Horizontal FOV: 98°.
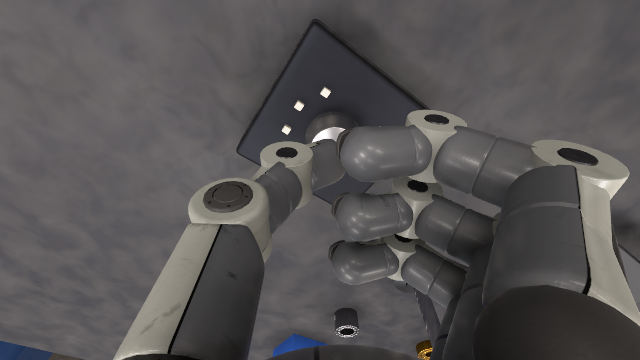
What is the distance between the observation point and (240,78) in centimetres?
24.4

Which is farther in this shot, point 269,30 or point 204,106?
point 204,106

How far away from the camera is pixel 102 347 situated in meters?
0.525

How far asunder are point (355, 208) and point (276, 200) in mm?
32

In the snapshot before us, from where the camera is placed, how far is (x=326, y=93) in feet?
0.716

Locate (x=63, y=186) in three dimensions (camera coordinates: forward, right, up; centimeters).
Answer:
(31.0, -28.5, -0.7)

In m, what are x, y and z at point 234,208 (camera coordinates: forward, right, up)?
(0.097, -0.030, -0.010)

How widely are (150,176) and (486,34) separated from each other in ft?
1.139

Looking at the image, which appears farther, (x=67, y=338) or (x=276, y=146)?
(x=67, y=338)

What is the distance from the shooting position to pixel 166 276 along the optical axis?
0.252 ft

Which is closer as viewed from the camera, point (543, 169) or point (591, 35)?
point (543, 169)

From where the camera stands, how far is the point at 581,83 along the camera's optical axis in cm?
24.9

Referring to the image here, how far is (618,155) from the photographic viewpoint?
29.2 centimetres

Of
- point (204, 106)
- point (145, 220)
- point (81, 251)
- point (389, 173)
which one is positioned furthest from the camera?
point (81, 251)

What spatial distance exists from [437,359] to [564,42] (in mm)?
273

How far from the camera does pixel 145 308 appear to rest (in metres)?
0.070

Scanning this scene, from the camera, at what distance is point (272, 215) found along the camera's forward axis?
112 mm

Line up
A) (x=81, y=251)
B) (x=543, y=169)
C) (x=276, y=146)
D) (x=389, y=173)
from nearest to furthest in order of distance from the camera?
1. (x=543, y=169)
2. (x=389, y=173)
3. (x=276, y=146)
4. (x=81, y=251)

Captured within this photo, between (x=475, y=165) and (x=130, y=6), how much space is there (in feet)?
0.863

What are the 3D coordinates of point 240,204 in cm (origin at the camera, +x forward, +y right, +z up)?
(9.8, -2.8, -0.9)

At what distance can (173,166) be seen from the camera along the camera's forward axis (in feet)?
0.970

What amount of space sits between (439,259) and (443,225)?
1.02 inches

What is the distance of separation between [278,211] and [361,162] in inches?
1.64
